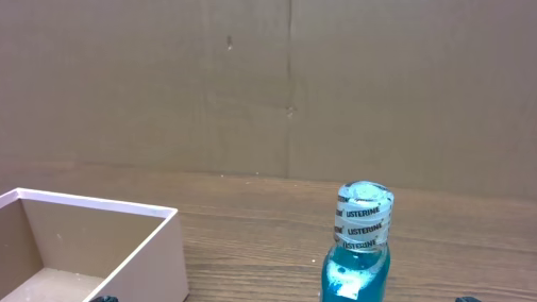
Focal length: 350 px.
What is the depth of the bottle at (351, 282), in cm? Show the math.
Actual size: about 3.8 cm
Edges: (321, 278), (385, 288)
Size in the image = sqrt((385 - 321)^2 + (288 - 278)^2) = 65 px
Distance = focal length * actual size / size in the image = 350 * 3.8 / 65 = 20.5 cm
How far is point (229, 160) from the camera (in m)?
0.644
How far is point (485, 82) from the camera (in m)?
0.513
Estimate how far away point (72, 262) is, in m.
0.384
